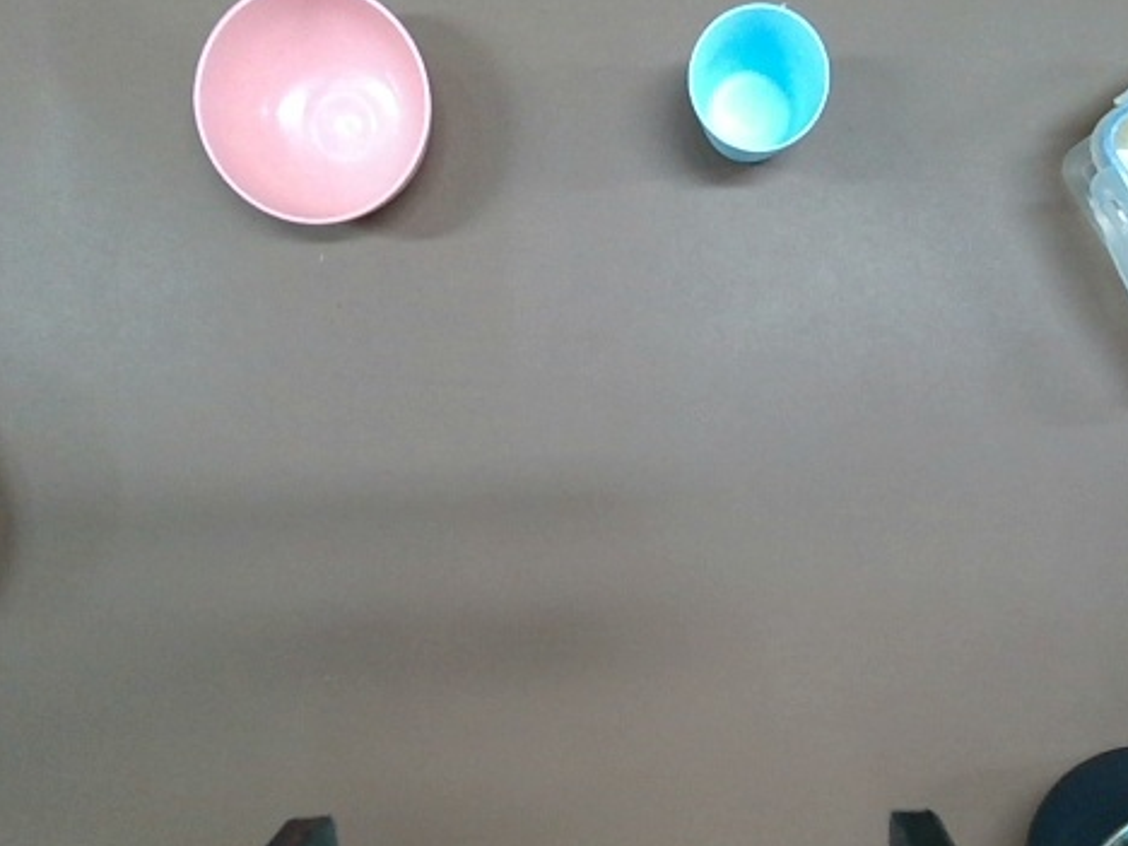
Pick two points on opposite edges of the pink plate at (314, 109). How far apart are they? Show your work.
Physical size ~ 13.3 cm
Opposite edges: (194, 101), (430, 101)
Apparent size = 430 - 194 = 236 px
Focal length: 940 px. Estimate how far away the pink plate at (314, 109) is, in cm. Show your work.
Depth = focal length * physical size / apparent size = 940 * 13.3 / 236 = 53.0 cm
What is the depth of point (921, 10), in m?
0.566
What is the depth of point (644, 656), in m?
0.621
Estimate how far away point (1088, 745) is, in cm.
63.0
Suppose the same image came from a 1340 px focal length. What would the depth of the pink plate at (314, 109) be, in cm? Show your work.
Depth = focal length * physical size / apparent size = 1340 * 13.3 / 236 = 75.5 cm
